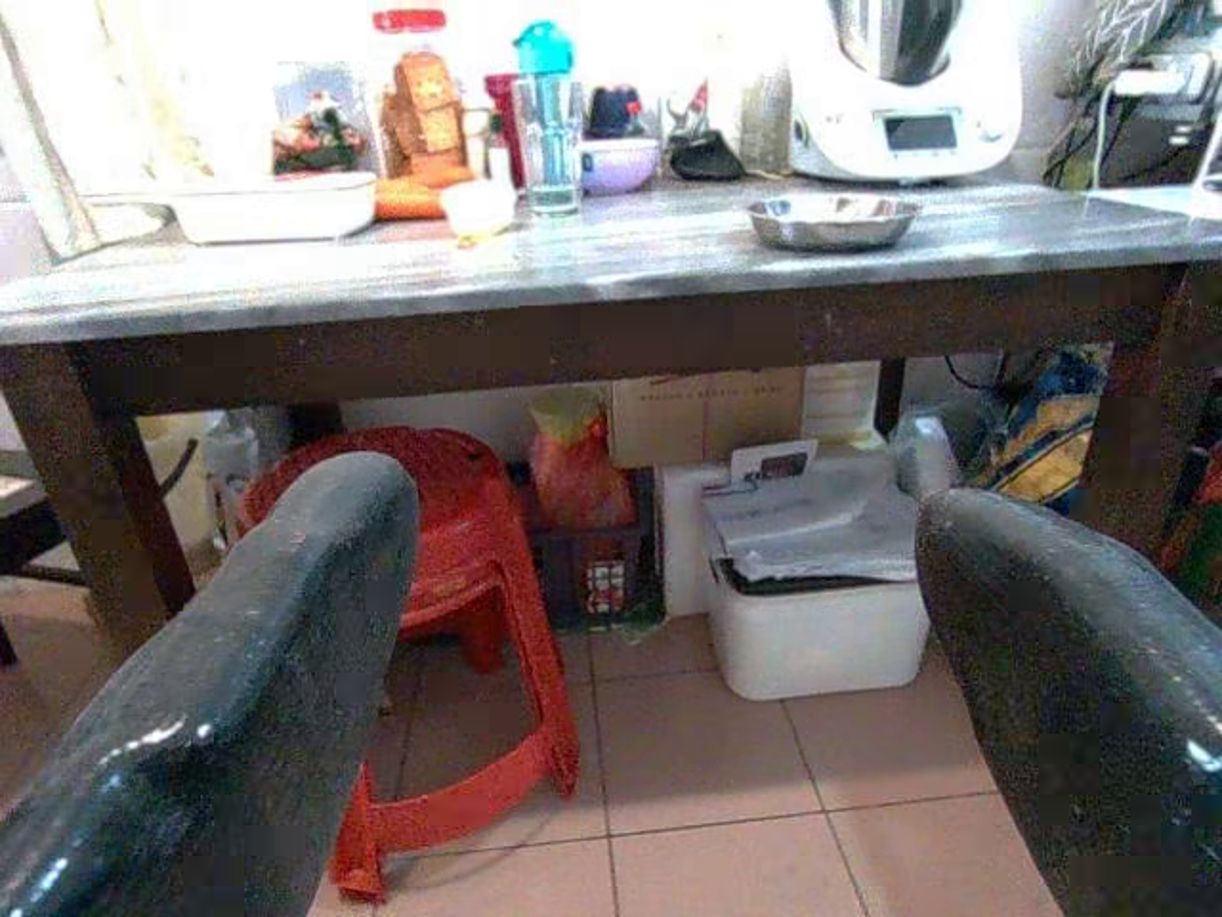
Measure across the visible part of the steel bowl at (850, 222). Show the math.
Physical span ≈ 13.2 cm
Endpoints: (753, 222), (909, 222)
Span in pixels = 909 − 753 = 156 px
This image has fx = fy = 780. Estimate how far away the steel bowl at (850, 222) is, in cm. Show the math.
Distance from the camera = focal length × physical span ÷ span in pixels = 780 × 13.2 ÷ 156 = 66.0 cm
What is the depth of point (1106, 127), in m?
1.133
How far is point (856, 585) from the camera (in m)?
1.073
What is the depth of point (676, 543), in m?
1.269
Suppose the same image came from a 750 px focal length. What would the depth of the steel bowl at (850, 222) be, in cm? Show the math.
Distance from the camera = focal length × physical span ÷ span in pixels = 750 × 13.2 ÷ 156 = 63.5 cm
